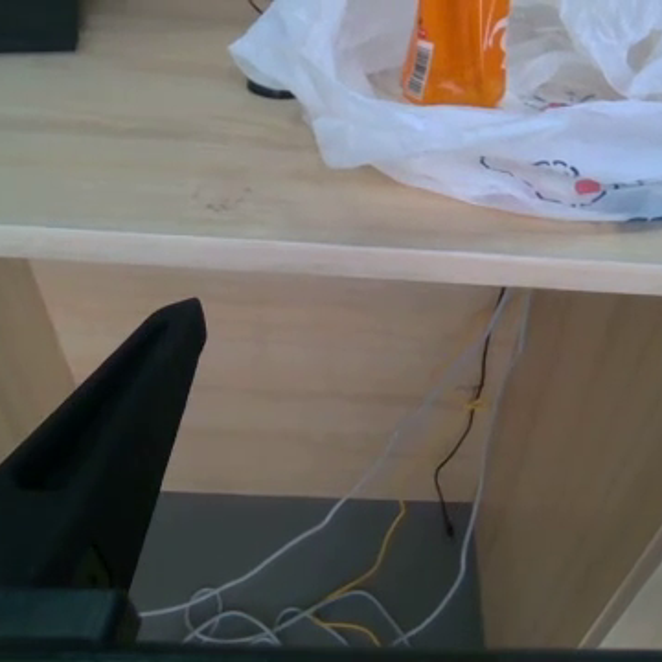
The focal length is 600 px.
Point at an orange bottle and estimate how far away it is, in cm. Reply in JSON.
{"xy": [455, 70], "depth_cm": 35.5}
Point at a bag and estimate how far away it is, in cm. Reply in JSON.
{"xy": [659, 144], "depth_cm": 31.2}
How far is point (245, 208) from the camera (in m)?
0.302
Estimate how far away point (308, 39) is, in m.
0.284
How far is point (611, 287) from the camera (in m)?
0.294
